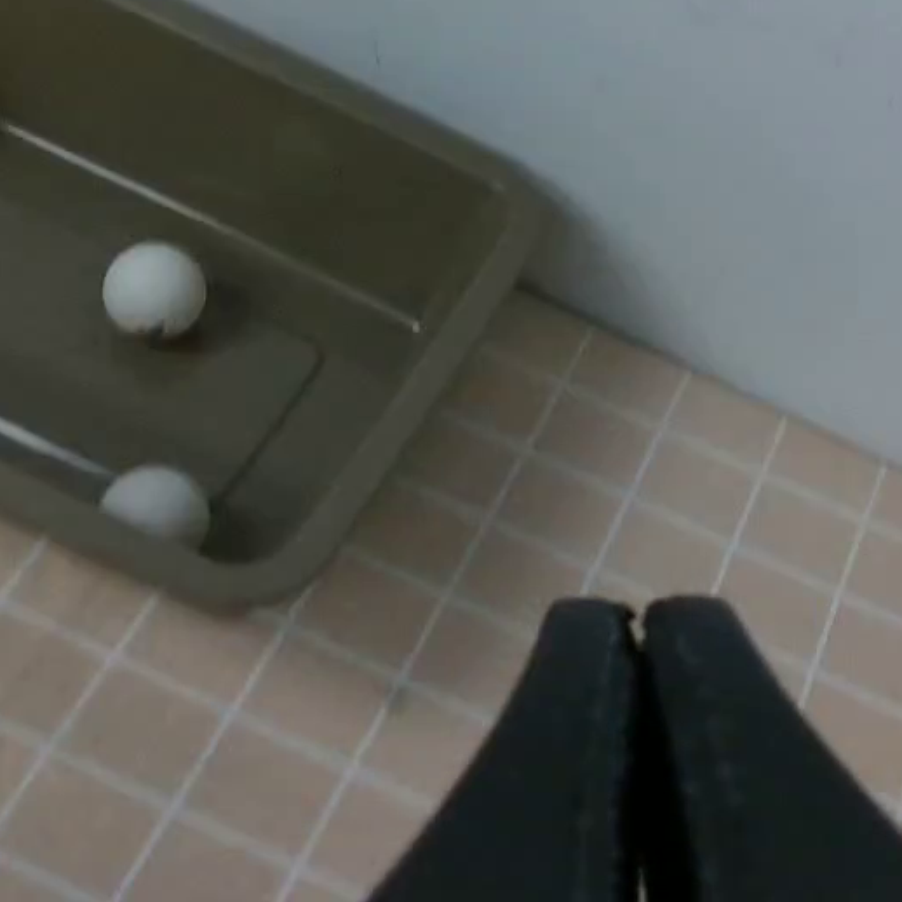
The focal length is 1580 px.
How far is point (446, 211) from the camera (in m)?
0.64
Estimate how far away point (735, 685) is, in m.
0.10
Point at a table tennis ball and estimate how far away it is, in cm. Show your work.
Location: (154, 279)
Endpoints: (103, 289), (206, 289)
Size in pixels = 206 - 103 = 103 px
Real size ≈ 4.0 cm
Distance from the camera = focal length × real size / size in pixels = 1580 × 4.0 / 103 = 61.4 cm
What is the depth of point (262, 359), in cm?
65.8
